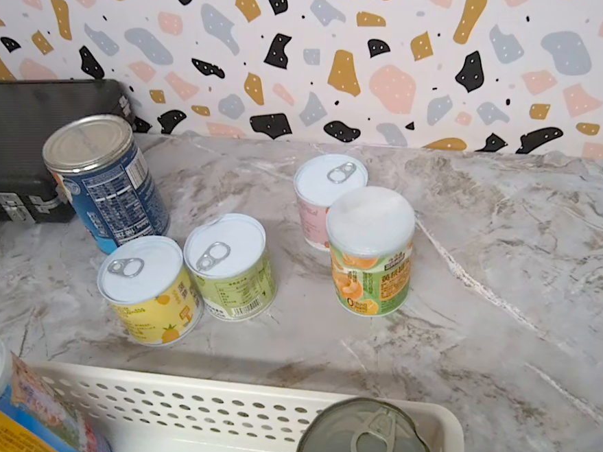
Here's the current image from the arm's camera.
Determine whether the white-lidded can at (226, 255) is narrower than 4 inches. Yes or no?
Answer:
Yes
The length of the white-lidded can at (226, 255) is what? Tell me briefly.
Answer:
Tip to tip, the white-lidded can at (226, 255) measures about 3.7 inches.
